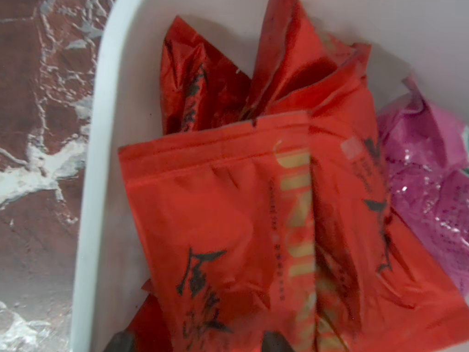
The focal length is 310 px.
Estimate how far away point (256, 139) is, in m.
0.087
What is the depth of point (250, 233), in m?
0.091
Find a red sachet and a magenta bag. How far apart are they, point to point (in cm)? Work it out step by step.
Red sachet: at (218, 190), depth ≈ 8.8 cm
Magenta bag: at (445, 168), depth ≈ 11.3 cm
Offset in the image plane ≈ 8.5 cm
Depth offset = 11.3 - 8.8 = 2.5 cm
Straight-line distance = √(offset in the image plane² + depth offset²) = √(8.5² + 2.5²) = 8.9 cm
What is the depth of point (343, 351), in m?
0.103
